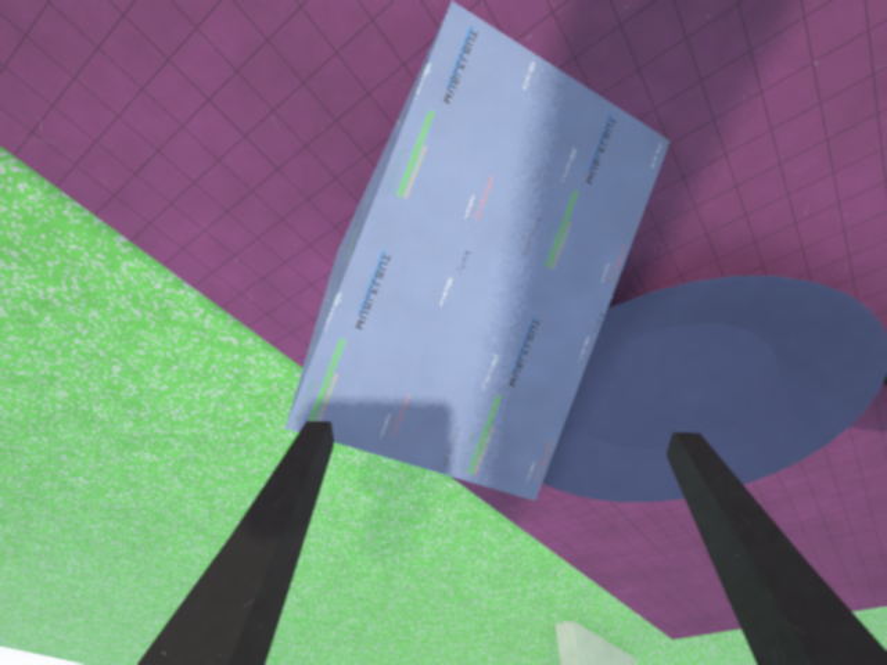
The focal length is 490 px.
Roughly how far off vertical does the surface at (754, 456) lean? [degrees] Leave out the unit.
66
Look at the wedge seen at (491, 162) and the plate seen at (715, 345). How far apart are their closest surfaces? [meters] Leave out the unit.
0.012
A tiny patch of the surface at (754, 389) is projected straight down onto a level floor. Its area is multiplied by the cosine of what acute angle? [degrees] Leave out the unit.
0
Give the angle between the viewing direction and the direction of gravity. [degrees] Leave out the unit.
44
